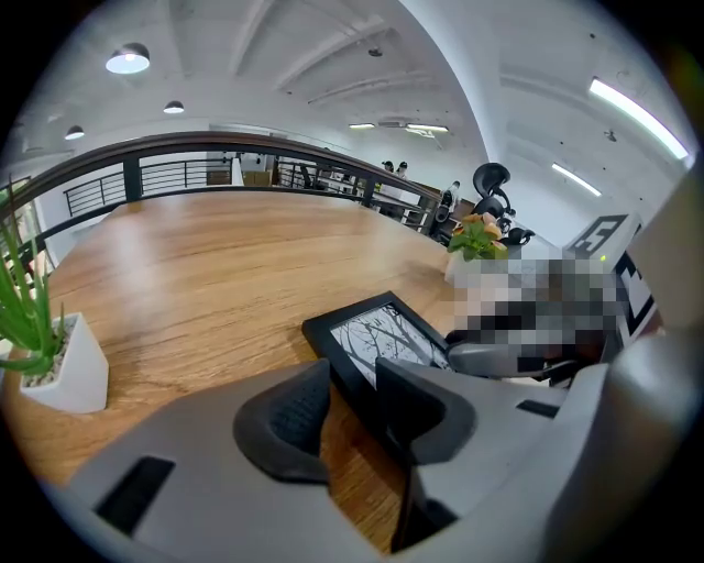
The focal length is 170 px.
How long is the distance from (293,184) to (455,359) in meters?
5.158

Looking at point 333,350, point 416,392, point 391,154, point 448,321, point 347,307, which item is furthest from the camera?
point 391,154

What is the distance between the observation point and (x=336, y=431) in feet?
0.259

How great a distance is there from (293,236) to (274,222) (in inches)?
3.16

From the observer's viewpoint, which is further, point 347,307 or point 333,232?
point 333,232

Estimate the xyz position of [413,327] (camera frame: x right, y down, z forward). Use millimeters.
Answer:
(61, 48, 159)

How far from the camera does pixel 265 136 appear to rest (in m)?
0.509

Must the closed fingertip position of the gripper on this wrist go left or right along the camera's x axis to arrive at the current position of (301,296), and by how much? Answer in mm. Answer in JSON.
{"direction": "left", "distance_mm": 60}

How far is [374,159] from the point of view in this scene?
15.465 ft

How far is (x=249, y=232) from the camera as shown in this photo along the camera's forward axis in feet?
0.826

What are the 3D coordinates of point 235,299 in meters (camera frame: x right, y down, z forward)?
(-0.109, 0.019, 0.137)

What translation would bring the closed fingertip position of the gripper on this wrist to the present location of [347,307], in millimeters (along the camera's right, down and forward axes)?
(-13, -28, 44)

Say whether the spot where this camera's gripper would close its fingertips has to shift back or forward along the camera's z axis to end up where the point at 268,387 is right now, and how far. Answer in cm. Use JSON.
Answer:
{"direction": "back", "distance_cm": 4.8}

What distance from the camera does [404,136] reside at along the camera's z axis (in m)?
3.969

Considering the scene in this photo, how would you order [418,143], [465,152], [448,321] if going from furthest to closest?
[418,143], [465,152], [448,321]

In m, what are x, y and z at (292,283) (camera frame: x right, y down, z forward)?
(-0.067, 0.004, 0.179)

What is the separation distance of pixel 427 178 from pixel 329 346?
5440 mm

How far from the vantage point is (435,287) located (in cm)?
26.6

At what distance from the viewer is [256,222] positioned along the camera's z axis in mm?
293

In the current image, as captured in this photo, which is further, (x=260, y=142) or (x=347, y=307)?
(x=260, y=142)

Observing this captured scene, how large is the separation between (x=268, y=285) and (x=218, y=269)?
0.220ft

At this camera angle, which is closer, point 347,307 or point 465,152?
point 347,307

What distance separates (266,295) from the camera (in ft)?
0.504

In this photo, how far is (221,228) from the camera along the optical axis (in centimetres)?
24.1

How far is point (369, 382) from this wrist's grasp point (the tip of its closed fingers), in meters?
0.025

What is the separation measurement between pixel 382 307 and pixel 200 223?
345mm

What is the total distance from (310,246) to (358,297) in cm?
12.9
